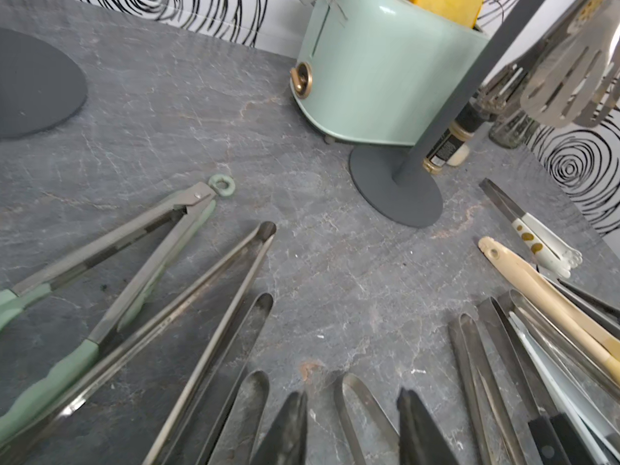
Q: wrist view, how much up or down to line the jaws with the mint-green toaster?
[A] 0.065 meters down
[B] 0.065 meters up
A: [B] 0.065 meters up
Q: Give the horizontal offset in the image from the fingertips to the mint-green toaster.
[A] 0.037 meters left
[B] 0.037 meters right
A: [B] 0.037 meters right
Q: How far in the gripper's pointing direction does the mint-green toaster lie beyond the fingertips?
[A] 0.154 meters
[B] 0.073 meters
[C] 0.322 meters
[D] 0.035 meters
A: [C] 0.322 meters
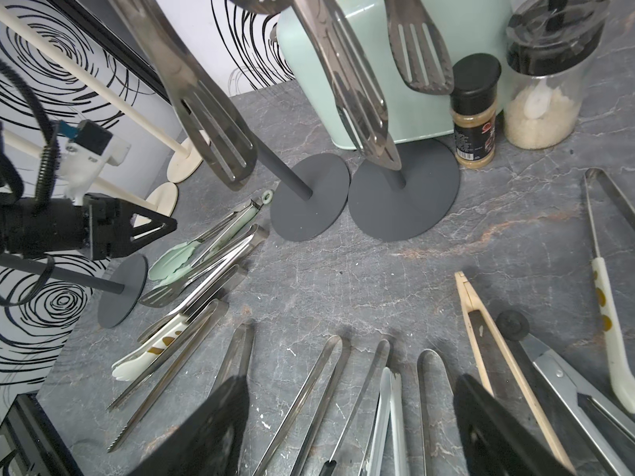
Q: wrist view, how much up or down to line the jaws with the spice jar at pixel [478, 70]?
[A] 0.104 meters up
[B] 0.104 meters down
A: [A] 0.104 meters up
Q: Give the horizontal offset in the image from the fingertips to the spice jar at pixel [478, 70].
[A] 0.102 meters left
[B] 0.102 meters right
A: [B] 0.102 meters right
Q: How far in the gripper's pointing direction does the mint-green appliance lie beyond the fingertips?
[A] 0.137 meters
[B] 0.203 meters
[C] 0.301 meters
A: [B] 0.203 meters
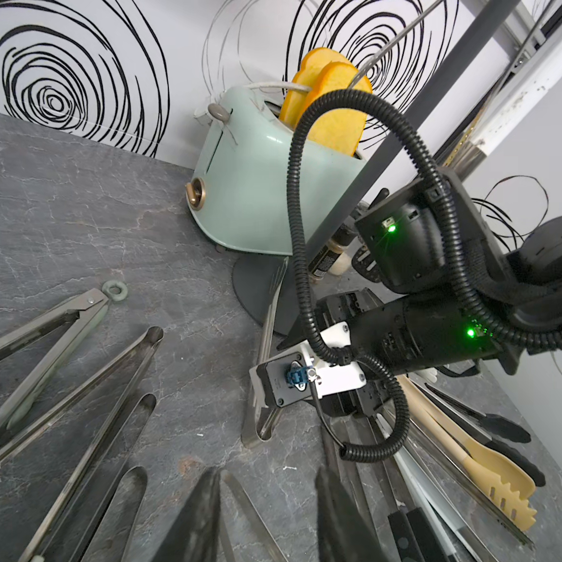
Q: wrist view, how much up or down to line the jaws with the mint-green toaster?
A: 0.016 meters up.
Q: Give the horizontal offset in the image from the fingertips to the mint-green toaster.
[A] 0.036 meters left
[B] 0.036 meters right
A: [A] 0.036 meters left
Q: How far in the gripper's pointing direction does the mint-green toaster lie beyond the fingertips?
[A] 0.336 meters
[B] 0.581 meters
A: [A] 0.336 meters
